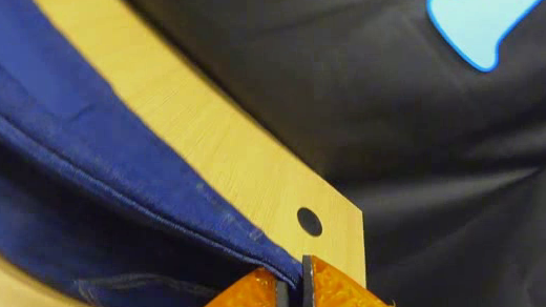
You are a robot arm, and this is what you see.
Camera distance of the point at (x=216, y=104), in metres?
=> The depth is 0.517 metres.
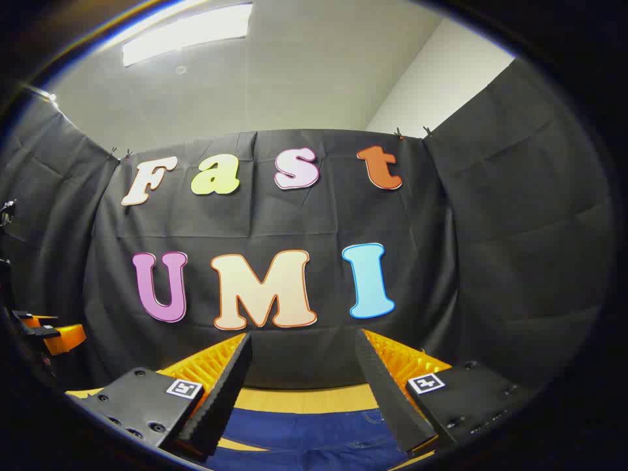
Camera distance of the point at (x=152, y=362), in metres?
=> The depth is 0.452 metres.
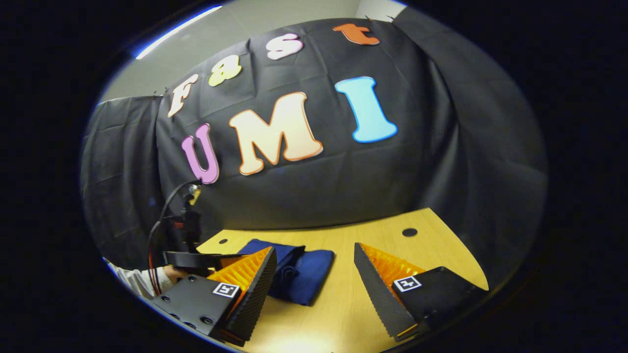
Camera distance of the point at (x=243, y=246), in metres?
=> The depth is 0.617 metres.
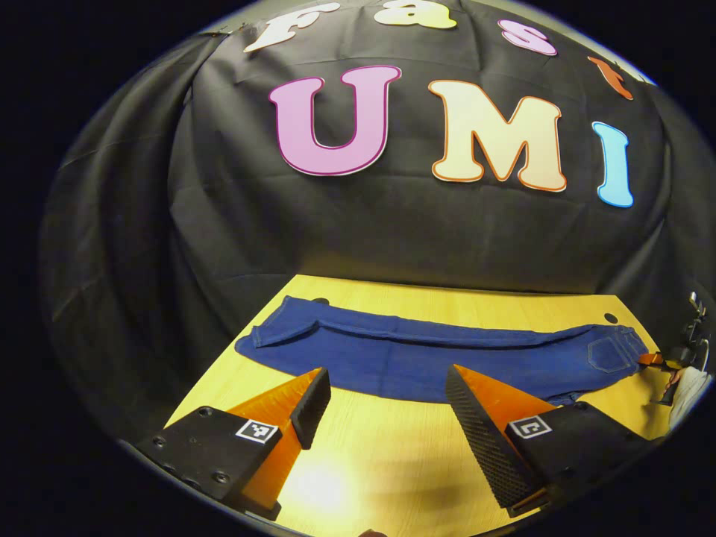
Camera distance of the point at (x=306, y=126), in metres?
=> The depth is 0.427 metres.
